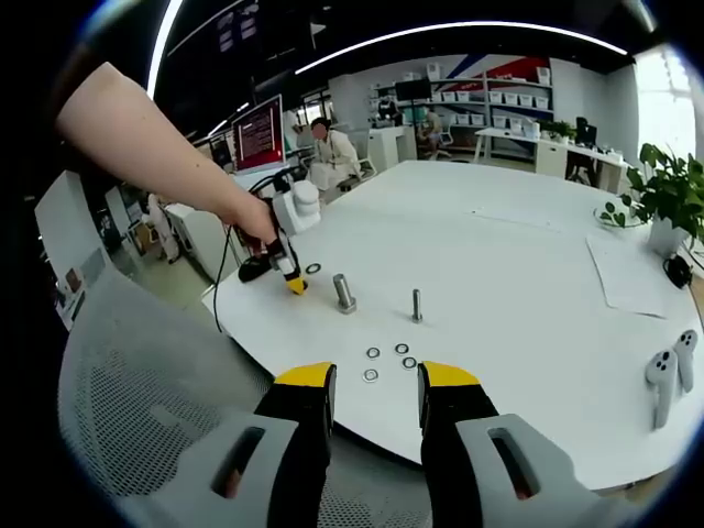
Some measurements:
[INFO] depth to the table at column 345, row 293 (feet): 1.2
[INFO] point-to-point distance the spot at pixel column 433, row 125–the table at column 345, row 293 (feet): 14.5
[INFO] range to the spot at pixel column 455, row 116 (feet): 13.7
[INFO] depth at the spot at pixel column 175, row 243 (feet): 8.6
